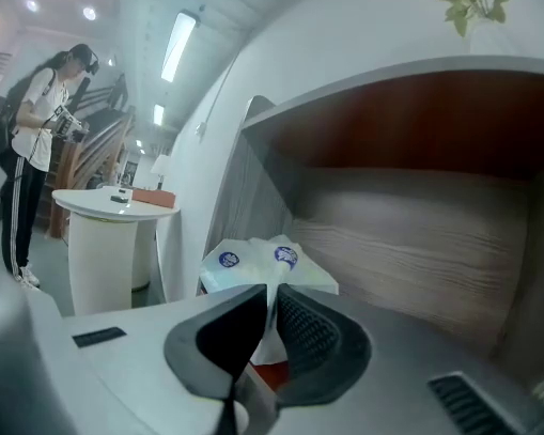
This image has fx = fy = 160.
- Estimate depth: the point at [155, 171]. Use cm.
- 124.8 cm
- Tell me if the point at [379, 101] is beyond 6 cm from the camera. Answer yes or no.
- Yes
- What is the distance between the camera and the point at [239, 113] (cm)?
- 59.8 cm
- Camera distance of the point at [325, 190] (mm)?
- 228 mm
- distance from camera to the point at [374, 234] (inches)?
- 6.6 in
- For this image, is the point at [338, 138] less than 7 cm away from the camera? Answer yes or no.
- No
